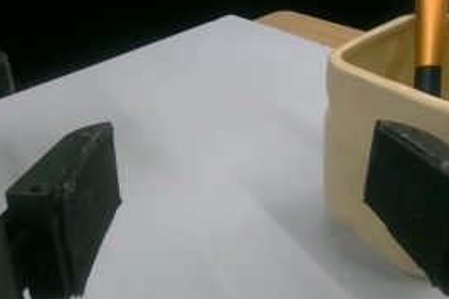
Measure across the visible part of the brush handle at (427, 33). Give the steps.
Real size ≈ 1.5 cm
Opposite edges: (416, 33), (446, 35)
Size in the image = √((446 - 416)² + (35 - 33)²) = 30 px
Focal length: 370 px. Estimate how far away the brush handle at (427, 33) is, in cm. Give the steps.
Distance from the camera = focal length · real size / size in the image = 370 · 1.5 / 30 = 18.5 cm
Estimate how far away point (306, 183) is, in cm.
26.8
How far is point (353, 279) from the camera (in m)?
0.20
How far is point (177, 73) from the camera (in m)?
0.45
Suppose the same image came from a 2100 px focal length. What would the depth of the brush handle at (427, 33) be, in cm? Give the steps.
Distance from the camera = focal length · real size / size in the image = 2100 · 1.5 / 30 = 105.0 cm
